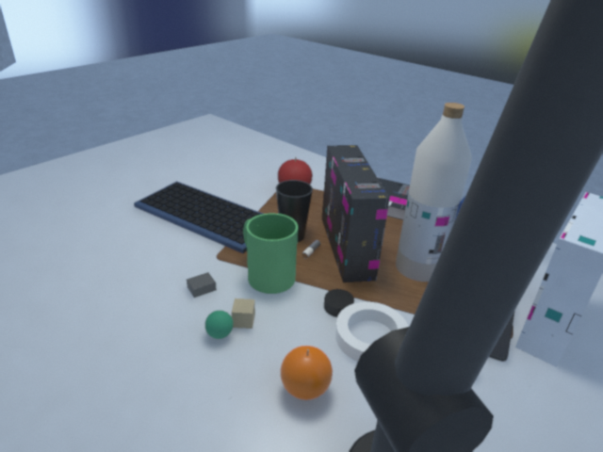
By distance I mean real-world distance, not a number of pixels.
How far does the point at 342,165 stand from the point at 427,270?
0.242 m

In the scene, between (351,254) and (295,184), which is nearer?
(351,254)

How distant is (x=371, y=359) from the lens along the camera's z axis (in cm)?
44.3

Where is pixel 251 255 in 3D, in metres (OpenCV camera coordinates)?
(-0.084, 0.049, 0.778)

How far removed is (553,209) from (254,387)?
0.464 m

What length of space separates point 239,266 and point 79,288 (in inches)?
10.78

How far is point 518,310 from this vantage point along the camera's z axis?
79.4cm

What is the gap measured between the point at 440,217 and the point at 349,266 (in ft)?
0.573

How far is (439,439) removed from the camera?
391 millimetres

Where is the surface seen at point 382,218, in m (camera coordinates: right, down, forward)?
(0.134, -0.012, 0.770)

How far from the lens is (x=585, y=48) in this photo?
0.265m

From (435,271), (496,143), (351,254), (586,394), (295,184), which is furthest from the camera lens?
(295,184)

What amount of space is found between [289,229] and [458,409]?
1.574 ft

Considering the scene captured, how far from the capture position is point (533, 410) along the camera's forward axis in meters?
0.626

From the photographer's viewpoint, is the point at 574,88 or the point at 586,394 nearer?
the point at 574,88

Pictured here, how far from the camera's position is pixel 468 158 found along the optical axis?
0.734 m

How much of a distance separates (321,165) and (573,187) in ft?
3.171

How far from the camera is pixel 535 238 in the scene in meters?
0.318

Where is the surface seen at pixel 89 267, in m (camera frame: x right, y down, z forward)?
(-0.381, 0.076, 0.843)

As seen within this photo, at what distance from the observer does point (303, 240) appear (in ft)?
3.092

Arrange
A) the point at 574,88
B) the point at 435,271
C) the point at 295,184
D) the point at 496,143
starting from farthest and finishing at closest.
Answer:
the point at 295,184, the point at 435,271, the point at 496,143, the point at 574,88

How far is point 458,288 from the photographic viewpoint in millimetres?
350

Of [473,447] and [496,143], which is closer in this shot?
[496,143]
